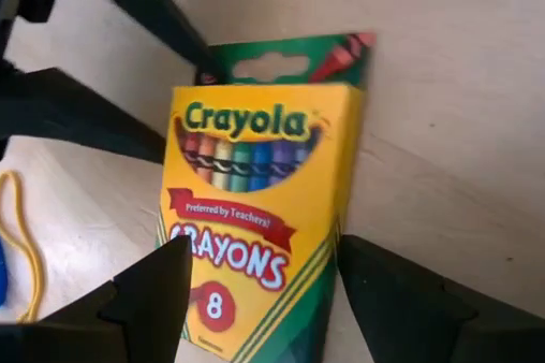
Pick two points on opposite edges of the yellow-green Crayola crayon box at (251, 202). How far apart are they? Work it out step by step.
Actual span ≈ 11.3 cm
Endpoints: (227, 359), (277, 41)
Apparent span = √((277 - 227)² + (359 - 41)²) = 322 px
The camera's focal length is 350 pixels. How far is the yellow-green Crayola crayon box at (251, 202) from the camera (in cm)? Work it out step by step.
Depth = focal length × actual span / apparent span = 350 × 11.3 / 322 = 12.3 cm
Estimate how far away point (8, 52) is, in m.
0.24
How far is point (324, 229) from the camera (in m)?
0.10
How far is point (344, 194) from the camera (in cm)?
10.8
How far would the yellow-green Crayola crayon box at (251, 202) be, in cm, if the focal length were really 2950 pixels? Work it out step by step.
Depth = focal length × actual span / apparent span = 2950 × 11.3 / 322 = 103.5 cm
